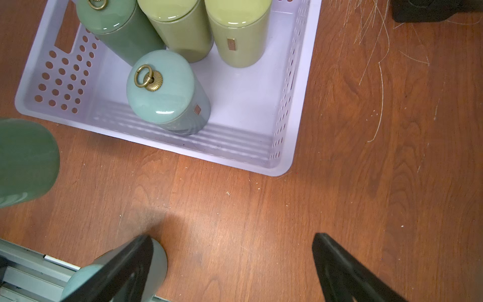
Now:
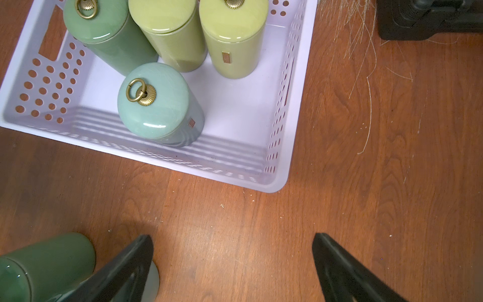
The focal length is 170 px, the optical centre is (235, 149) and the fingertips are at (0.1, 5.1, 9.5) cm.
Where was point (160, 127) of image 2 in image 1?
[166, 113]
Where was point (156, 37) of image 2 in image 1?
[163, 26]
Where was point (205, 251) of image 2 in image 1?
[211, 237]
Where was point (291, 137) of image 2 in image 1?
[296, 121]
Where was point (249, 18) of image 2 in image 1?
[253, 2]
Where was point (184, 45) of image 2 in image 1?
[190, 34]
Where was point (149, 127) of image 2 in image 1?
[156, 113]
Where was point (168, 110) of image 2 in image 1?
[175, 95]
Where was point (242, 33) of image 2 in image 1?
[246, 17]
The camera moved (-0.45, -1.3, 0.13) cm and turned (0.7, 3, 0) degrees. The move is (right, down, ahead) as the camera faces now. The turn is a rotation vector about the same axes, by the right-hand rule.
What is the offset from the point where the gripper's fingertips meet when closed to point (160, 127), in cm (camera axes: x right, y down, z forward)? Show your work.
In image 1: (166, 113)
Lens distortion: small, but non-square pixels can throw off triangulation
Depth by eye: about 17.4 cm
Right of the camera: about -7.7 cm
Down from the camera: about -2.0 cm
Offset = (right, down, depth) - fingertips = (-7.7, -2.0, 17.4) - (0.1, 5.1, 9.5) = (-7.8, -7.1, 7.9) cm
Between the fingers? no
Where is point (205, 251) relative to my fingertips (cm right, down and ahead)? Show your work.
In image 1: (211, 237)
Lens distortion: small, but non-square pixels can throw off triangulation
Depth by eye: about 24.3 cm
Right of the camera: about -4.2 cm
Down from the camera: about 13.7 cm
Offset = (right, down, depth) - fingertips = (-4.2, 13.7, 24.3) - (0.1, 5.1, 9.5) = (-4.3, 8.6, 14.8) cm
Between the fingers? no
